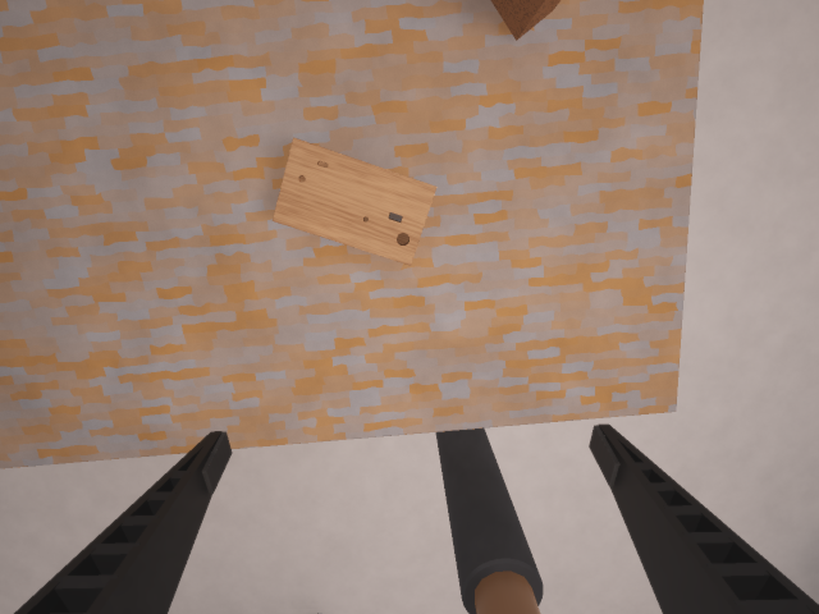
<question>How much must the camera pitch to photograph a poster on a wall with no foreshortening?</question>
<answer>77°</answer>
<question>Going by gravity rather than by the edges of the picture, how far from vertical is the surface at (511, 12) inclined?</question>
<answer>0°</answer>
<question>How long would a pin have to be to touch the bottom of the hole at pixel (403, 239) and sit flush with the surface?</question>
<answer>1.7 cm</answer>
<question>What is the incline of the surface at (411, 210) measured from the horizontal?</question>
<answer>0°</answer>
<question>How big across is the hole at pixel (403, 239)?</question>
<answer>1.1 cm</answer>
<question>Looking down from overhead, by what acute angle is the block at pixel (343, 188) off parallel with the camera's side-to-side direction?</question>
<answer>18°</answer>
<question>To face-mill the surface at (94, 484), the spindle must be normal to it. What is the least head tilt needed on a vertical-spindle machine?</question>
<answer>0°</answer>
